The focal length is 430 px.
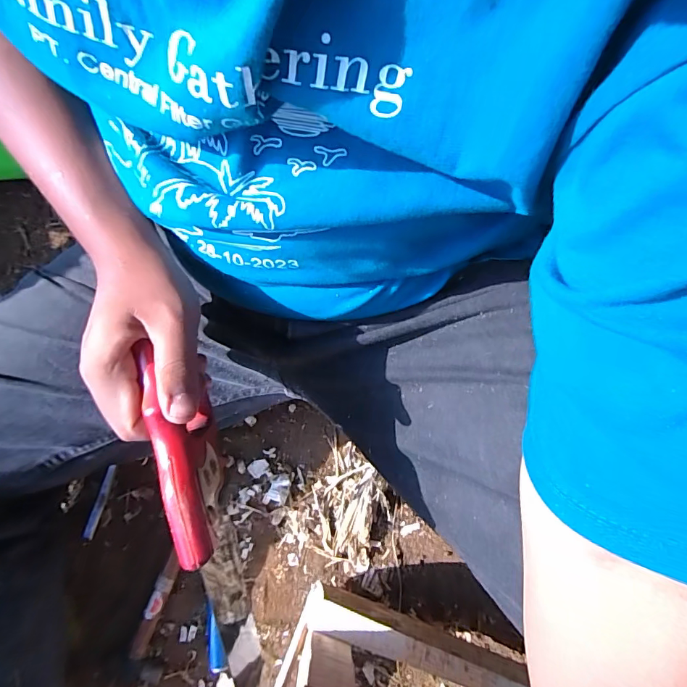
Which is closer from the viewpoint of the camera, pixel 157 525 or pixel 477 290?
pixel 477 290

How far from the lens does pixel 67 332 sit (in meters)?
0.36

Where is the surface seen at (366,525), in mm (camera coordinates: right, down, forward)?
(26, 210, 500)

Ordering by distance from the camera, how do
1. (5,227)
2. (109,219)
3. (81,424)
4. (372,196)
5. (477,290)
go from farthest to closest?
(5,227) > (81,424) > (477,290) > (109,219) > (372,196)

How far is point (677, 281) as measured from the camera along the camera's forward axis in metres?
0.10

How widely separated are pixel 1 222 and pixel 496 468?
0.70 m

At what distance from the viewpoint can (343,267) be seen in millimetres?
264

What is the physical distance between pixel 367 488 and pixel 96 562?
1.091 feet

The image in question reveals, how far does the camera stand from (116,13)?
17.9 cm

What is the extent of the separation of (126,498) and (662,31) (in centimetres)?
60.0

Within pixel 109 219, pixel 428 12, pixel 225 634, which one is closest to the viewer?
pixel 428 12

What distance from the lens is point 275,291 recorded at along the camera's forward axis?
29.1 centimetres

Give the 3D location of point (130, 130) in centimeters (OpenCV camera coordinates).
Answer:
(-11.4, -11.5, 23.2)

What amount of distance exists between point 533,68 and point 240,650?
57.7 centimetres

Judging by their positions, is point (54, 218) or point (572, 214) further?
point (54, 218)

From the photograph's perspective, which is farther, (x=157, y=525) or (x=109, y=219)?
(x=157, y=525)

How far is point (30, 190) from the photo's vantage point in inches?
23.96

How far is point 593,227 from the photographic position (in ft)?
0.43

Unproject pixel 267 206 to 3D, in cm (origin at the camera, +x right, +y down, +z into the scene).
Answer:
(-3.9, -7.1, 22.3)

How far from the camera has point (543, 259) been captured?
16.1 centimetres

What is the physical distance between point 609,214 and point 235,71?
0.14m

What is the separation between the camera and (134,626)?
47.8 cm

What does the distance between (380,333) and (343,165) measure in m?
0.13
